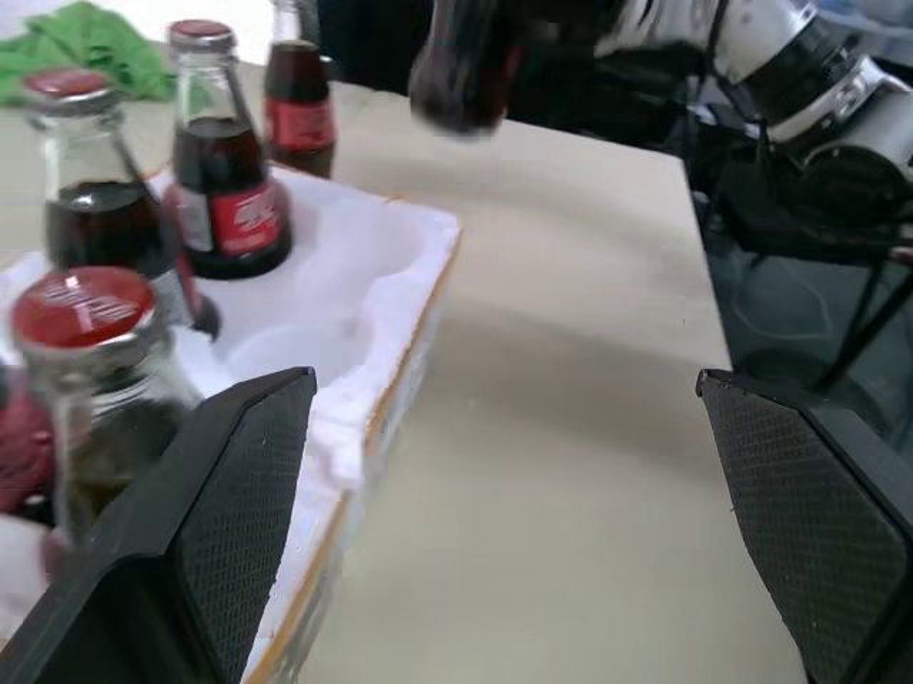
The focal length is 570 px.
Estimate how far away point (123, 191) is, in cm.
21.8
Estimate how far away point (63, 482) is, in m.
0.14
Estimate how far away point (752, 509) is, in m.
0.09
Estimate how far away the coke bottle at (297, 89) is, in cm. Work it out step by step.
Physical size ≈ 4.4 cm
Edges: (266, 89), (328, 89)
Size in the image = 328 − 266 = 62 px
Depth = focal length × physical size / size in the image = 570 × 4.4 / 62 = 40.5 cm
